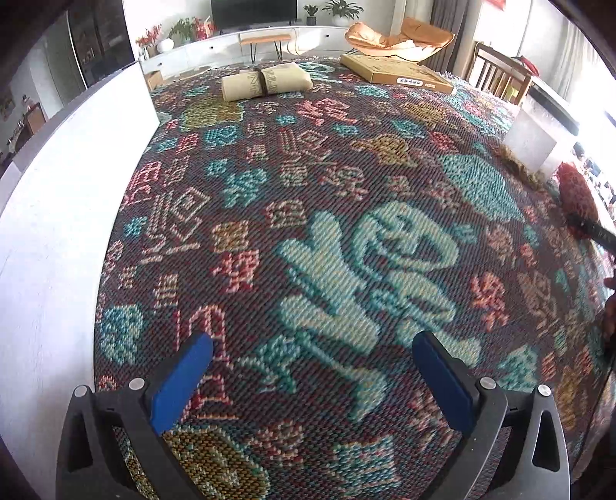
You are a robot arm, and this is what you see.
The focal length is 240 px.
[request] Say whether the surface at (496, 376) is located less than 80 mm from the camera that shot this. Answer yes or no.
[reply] No
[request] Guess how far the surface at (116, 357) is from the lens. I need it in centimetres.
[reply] About 10.1 cm from the camera.
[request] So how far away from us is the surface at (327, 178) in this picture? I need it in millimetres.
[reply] Depth: 166 mm.
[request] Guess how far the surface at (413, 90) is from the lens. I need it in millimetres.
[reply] 278 mm from the camera.
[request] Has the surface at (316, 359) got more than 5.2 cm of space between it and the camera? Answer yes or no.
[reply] Yes
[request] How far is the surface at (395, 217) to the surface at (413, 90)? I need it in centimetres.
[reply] About 29.7 cm.
